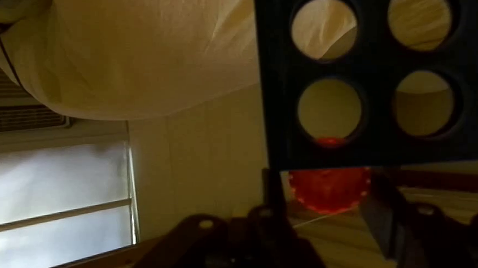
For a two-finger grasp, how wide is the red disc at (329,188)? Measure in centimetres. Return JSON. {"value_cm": 1.7}
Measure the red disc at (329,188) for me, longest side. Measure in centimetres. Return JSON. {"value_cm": 3.0}
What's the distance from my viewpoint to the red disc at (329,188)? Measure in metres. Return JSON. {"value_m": 0.154}
